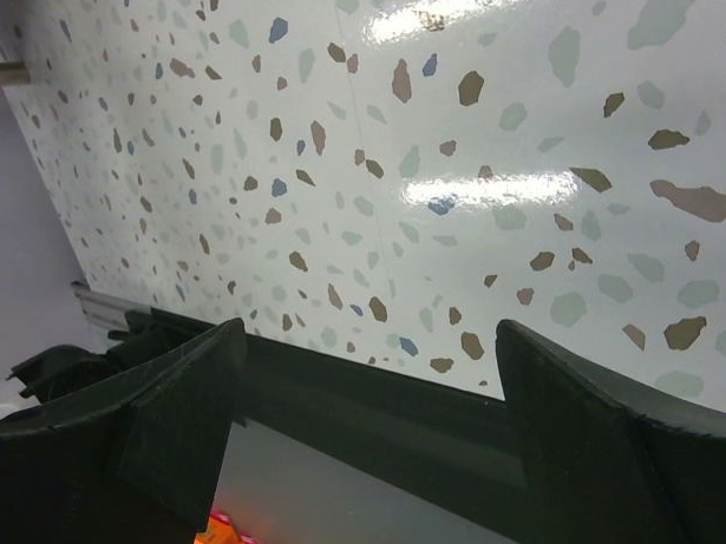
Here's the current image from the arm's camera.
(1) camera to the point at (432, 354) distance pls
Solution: Approximately 301 mm.
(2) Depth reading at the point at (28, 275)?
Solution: Its depth is about 696 mm.
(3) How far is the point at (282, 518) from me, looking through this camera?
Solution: Close to 561 mm.
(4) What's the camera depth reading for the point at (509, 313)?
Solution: That's 252 mm.
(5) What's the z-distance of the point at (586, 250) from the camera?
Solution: Depth: 212 mm.
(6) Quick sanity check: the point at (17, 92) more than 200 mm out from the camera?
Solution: Yes.
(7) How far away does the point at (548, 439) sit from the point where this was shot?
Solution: Roughly 104 mm.
